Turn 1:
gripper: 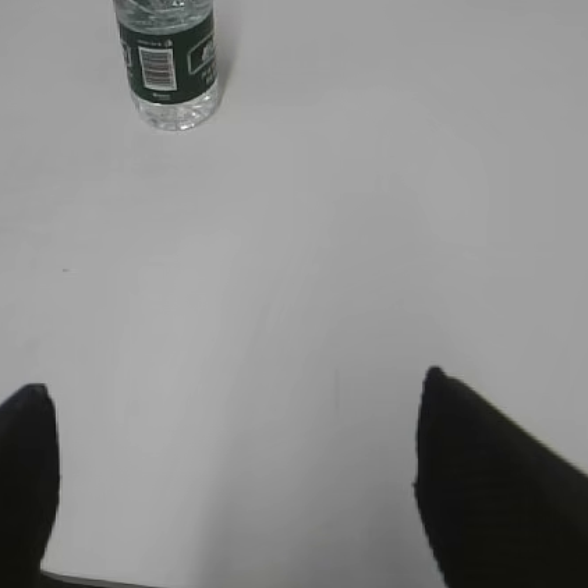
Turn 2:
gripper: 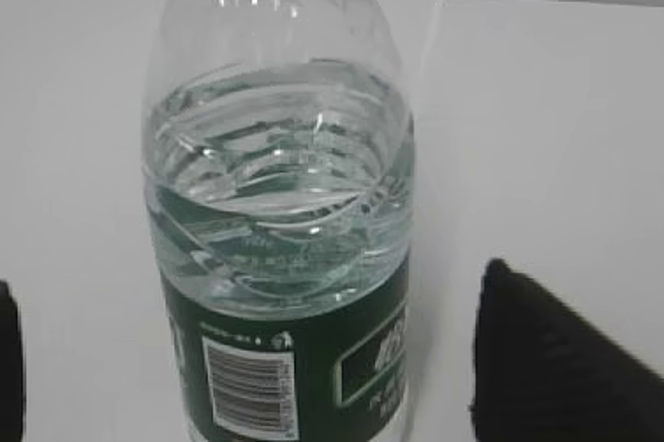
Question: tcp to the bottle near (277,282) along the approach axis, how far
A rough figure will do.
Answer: roughly 5 cm

